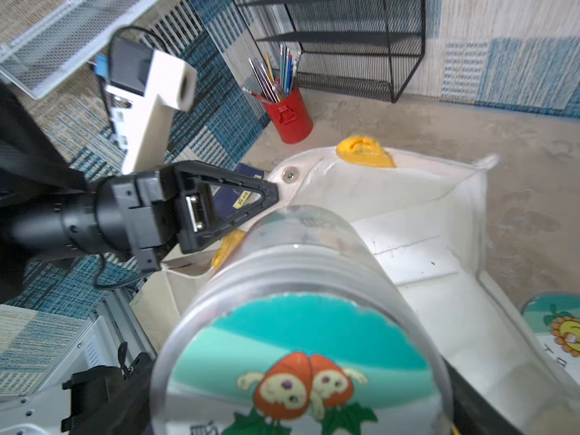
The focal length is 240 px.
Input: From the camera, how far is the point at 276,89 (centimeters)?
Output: I'd say 53.7 cm.
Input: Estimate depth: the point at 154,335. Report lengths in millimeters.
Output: It's 519 mm away.
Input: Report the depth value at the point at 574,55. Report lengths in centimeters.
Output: I'd estimate 35.0 cm.
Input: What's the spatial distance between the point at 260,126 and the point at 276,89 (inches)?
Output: It's about 10.0 in.
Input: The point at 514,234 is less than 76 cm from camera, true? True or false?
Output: true
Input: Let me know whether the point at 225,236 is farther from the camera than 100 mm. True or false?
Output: true
